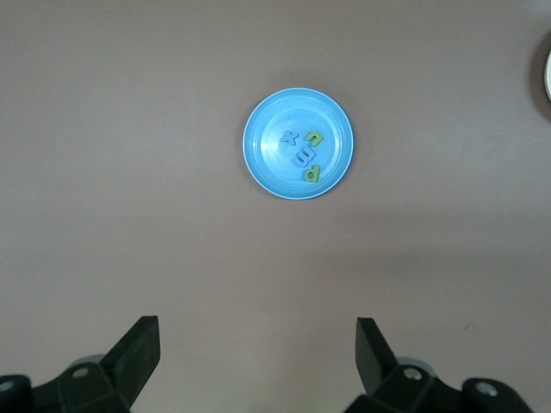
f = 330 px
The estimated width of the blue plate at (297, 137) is 20 centimetres.
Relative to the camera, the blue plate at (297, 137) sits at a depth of 62 centimetres.
